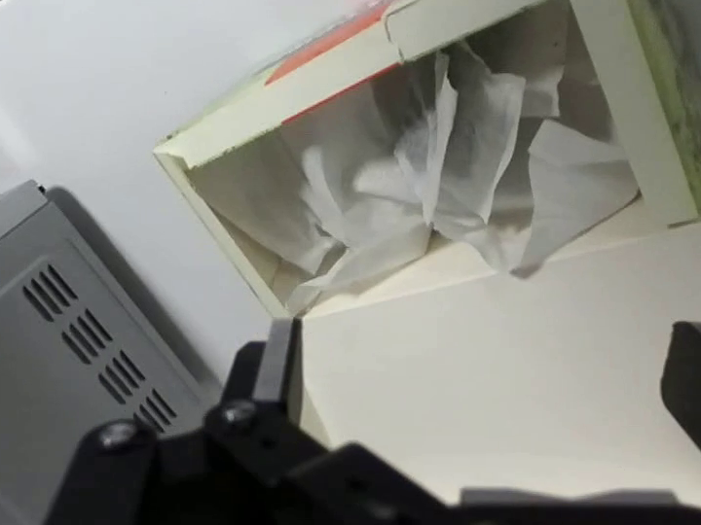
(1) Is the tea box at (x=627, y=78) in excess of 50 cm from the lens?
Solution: nope
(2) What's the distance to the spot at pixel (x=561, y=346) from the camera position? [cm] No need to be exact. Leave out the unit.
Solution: 36
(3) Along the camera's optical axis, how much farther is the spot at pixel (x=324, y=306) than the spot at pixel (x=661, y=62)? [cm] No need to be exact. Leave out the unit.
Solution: 15
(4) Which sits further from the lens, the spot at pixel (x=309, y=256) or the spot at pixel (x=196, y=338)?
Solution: spot at pixel (x=196, y=338)
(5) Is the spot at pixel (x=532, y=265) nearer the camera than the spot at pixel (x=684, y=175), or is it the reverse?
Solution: spot at pixel (x=684, y=175)
